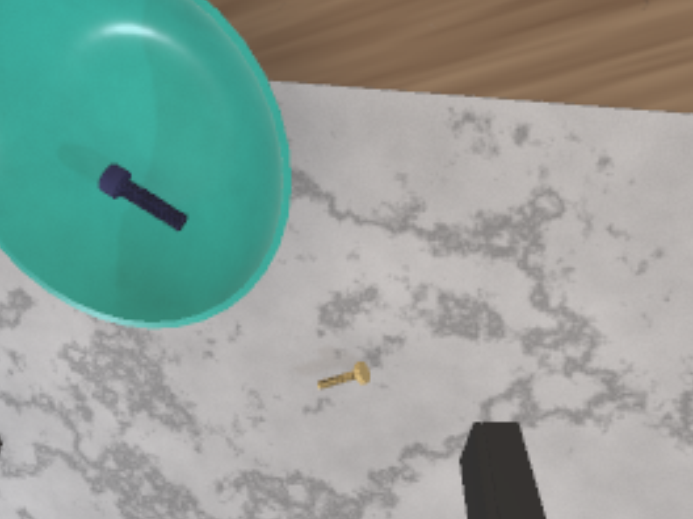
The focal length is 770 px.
camera-to-bowl seen at column 132, row 100 distance (cm): 29.5
camera-to-point at column 442, row 391 distance (cm): 31.9
camera-to-bolt seen at column 355, row 373 distance (cm): 31.5
